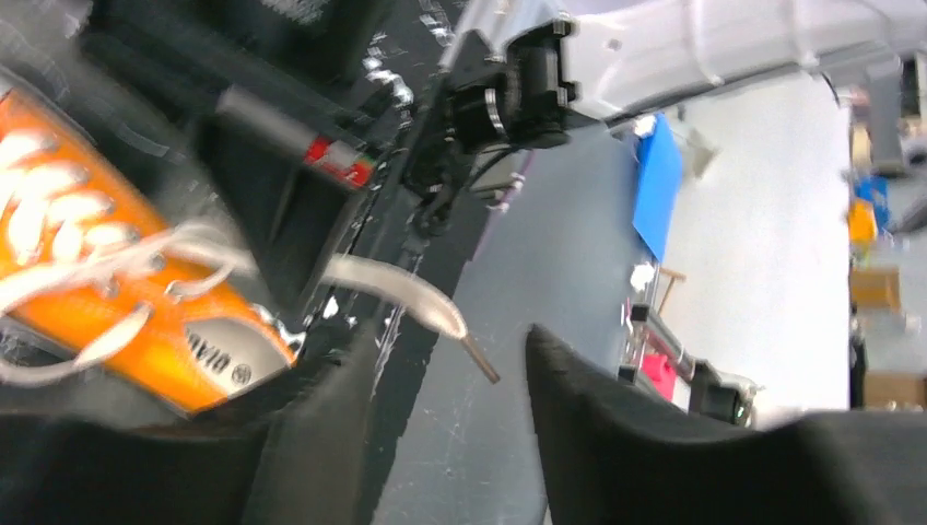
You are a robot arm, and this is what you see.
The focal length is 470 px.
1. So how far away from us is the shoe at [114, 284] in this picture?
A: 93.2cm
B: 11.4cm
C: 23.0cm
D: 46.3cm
C
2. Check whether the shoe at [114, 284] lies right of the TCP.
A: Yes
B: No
B
